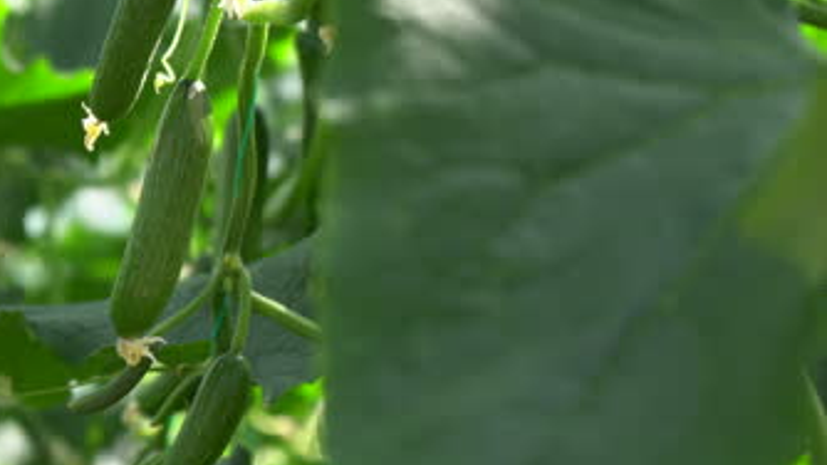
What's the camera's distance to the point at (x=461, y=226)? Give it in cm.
That's 77.1 cm.
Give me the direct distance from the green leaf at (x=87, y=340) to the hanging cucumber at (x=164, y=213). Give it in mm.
The distance is about 204 mm.
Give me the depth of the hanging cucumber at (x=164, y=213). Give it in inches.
Maybe 40.7 in.
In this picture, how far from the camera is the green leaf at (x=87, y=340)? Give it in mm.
About 1219 mm.
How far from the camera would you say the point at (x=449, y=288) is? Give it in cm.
I'd say 76.8 cm.
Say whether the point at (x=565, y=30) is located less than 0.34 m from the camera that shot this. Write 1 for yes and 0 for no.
0
